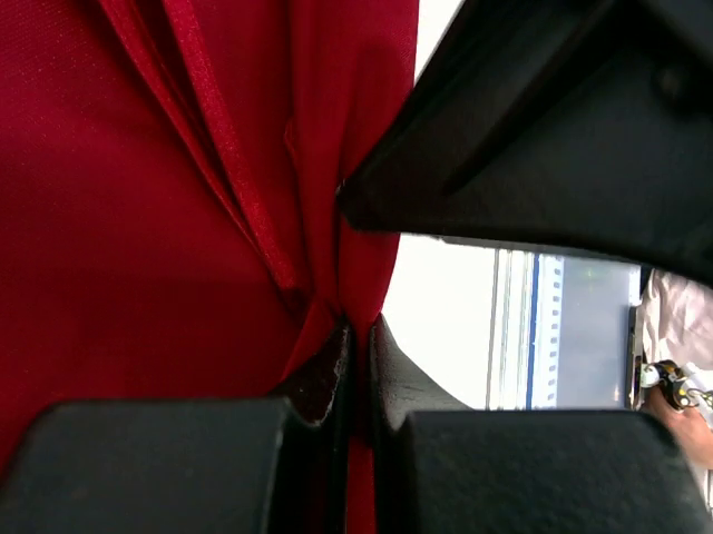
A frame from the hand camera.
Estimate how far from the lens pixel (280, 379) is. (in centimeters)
13.0 centimeters
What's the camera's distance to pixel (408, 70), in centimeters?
14.0 centimeters
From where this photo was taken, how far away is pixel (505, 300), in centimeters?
27.4 centimeters
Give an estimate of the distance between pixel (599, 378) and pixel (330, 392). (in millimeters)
499 millimeters
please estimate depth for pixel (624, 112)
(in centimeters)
8.1 centimeters
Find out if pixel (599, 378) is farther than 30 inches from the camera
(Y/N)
N
